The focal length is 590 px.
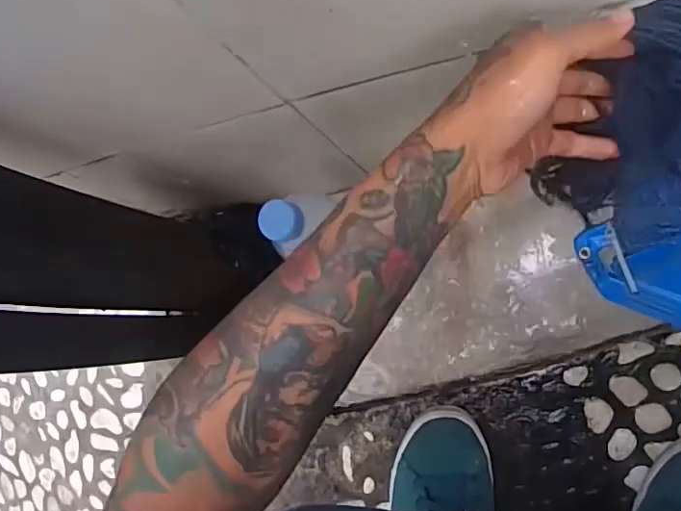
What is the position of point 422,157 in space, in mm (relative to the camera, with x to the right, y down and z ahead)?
(41, -49, 293)

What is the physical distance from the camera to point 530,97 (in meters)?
0.284

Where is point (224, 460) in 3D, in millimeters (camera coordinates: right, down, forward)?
(-62, 103, 281)

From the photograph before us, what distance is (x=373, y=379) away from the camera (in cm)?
65.7

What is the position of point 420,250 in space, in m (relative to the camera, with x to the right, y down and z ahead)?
(0.041, -0.003, 0.307)

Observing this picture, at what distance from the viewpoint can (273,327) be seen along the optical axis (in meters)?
0.291

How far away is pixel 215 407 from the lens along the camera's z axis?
11.11 inches

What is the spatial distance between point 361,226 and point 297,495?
1.451 feet

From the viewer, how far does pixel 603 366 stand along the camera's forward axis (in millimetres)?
552

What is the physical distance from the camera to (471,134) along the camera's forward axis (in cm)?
29.0

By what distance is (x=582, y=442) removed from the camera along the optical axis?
551 mm

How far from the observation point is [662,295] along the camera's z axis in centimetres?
33.4

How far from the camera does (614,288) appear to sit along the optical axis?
0.349 meters
